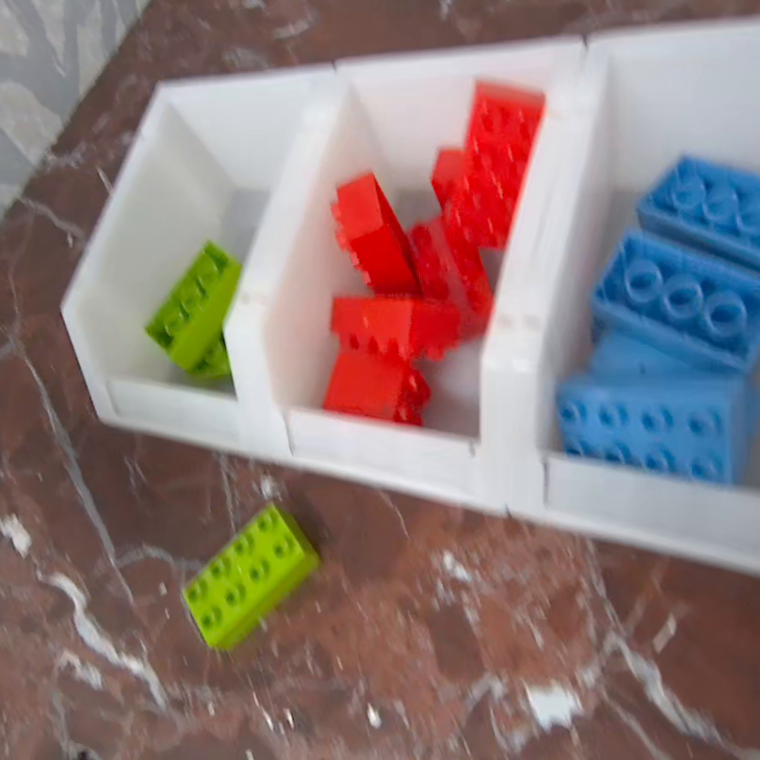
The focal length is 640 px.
Does the width of the studs-up green lego @ (268, 557) exceed 0.015 meters? Write 1 for yes and 0 for no. 1
how long is the studs-up green lego @ (268, 557) 0.066 meters, roughly.
